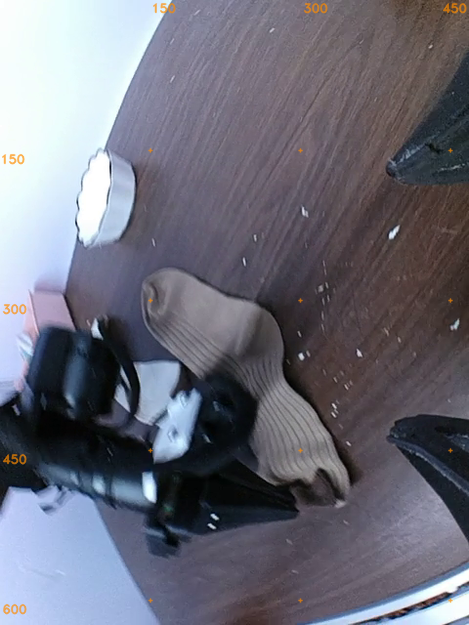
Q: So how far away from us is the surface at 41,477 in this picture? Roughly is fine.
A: 8in.
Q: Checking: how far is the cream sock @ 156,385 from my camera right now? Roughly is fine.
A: 14in.
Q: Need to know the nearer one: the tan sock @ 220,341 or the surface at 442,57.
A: The surface at 442,57.
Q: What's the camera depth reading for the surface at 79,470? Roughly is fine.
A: 7in.
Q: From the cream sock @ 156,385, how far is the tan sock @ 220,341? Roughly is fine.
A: 4in.
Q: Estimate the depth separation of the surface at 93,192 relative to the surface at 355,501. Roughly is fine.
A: 10in.
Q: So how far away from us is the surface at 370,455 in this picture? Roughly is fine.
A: 7in.
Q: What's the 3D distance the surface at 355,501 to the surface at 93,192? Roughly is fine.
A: 20in.
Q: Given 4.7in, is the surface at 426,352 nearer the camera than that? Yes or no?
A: No.
